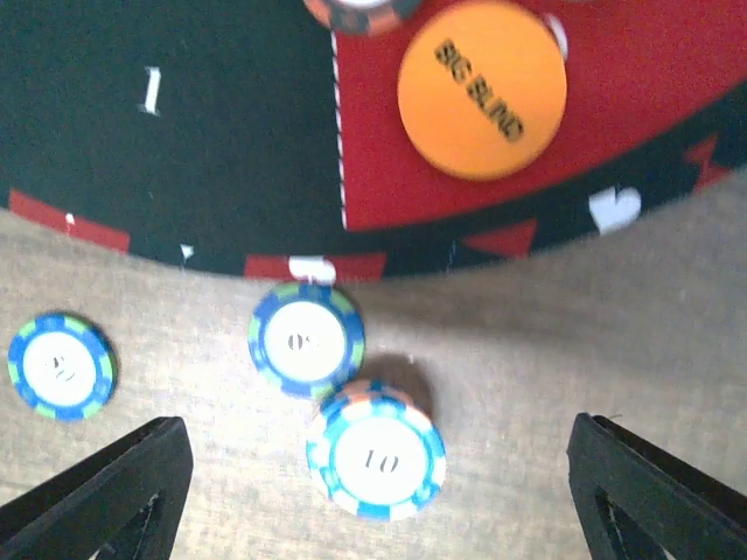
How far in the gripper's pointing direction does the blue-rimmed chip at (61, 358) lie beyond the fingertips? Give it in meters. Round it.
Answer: 0.06 meters
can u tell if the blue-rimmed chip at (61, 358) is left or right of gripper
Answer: left
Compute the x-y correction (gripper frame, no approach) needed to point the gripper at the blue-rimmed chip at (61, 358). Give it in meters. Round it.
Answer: 0.11 meters to the left, 0.02 meters down
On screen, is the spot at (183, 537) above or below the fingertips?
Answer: below
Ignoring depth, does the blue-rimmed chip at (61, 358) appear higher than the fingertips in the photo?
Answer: yes
